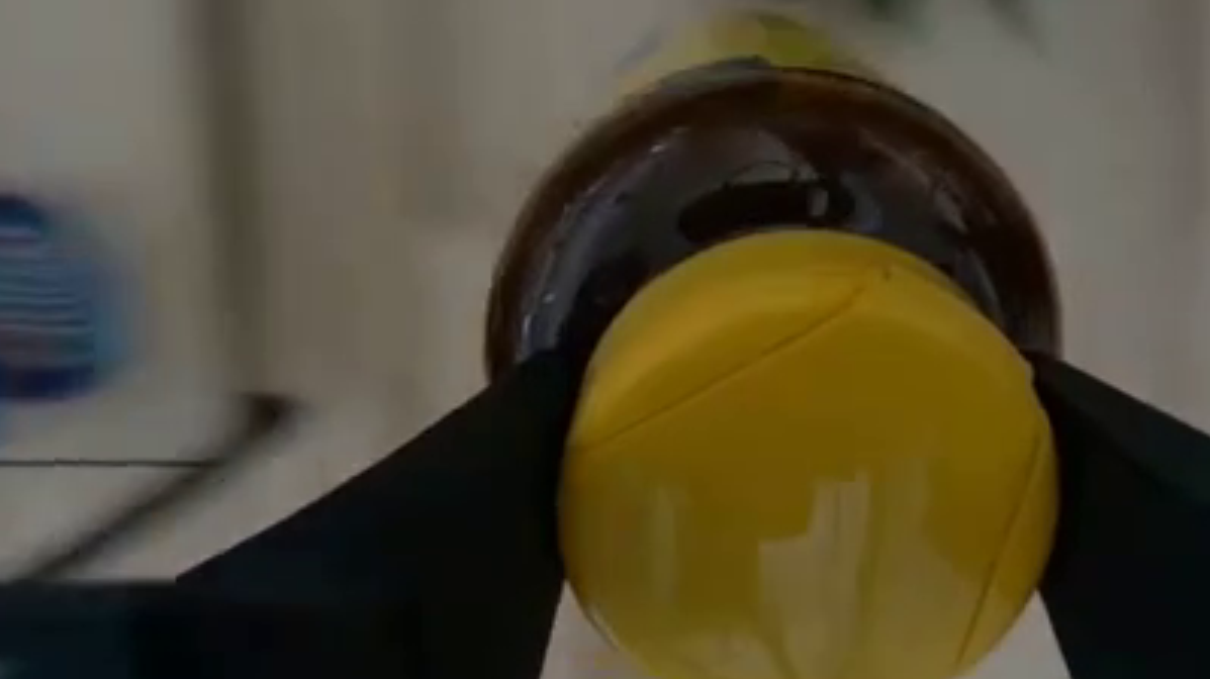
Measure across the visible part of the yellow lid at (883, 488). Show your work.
Physical size ≈ 4.4 cm
Edges: (568, 444), (1054, 513)
Size in pixels = √((1054 − 568)² + (513 − 444)²) = 491 px
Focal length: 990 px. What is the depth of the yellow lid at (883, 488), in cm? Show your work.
Depth = focal length × physical size / size in pixels = 990 × 4.4 / 491 = 8.9 cm
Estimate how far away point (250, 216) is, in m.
0.354
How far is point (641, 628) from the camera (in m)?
0.088
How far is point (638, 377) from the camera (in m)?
0.083
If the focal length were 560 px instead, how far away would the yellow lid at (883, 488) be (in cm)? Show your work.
Depth = focal length × physical size / size in pixels = 560 × 4.4 / 491 = 5.0 cm
